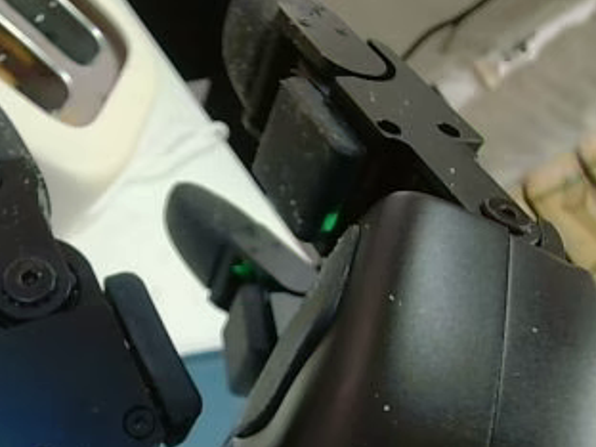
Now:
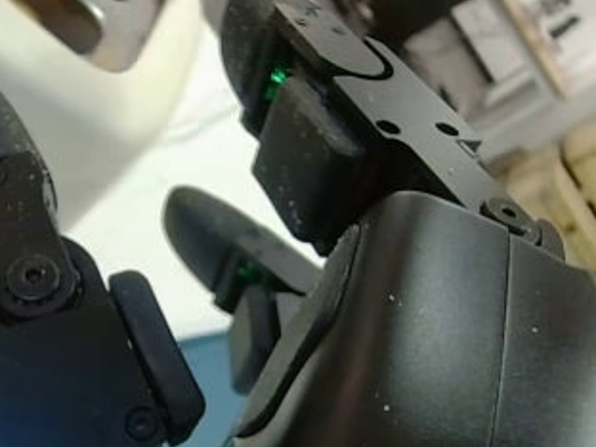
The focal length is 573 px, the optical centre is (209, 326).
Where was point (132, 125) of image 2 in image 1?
[95, 171]
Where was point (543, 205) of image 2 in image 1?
hidden
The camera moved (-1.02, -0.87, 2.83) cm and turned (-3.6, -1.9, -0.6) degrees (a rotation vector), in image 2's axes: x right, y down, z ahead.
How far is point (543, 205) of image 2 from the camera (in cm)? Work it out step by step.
Same point in image 1: hidden, so can't triangulate
Estimated depth ~ 280.6 cm
